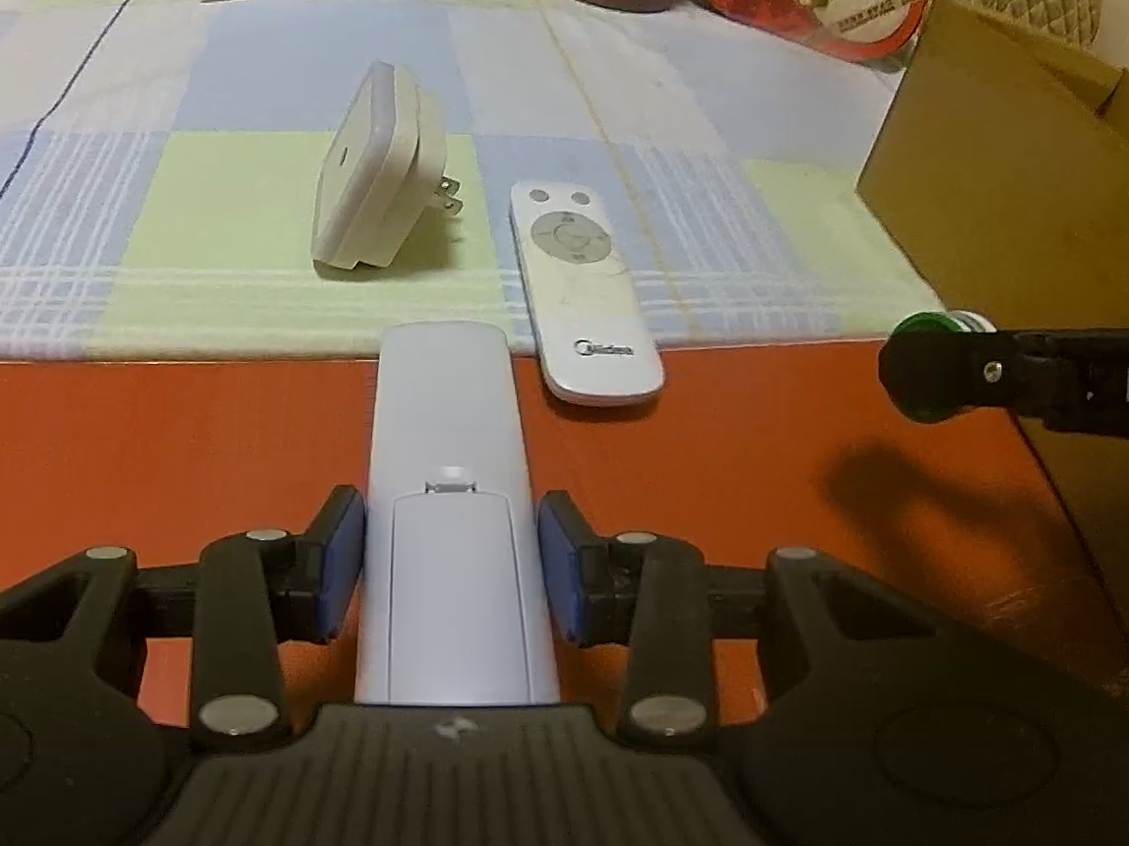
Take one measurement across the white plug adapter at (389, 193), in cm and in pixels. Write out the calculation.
Physical size: about 6.8 cm
Endpoints: (371, 265), (418, 84)
Size in the image = sqrt((418 - 371)^2 + (265 - 84)^2) = 187 px
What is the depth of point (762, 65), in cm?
48.1
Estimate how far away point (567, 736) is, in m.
0.058
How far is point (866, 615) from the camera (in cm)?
7.9
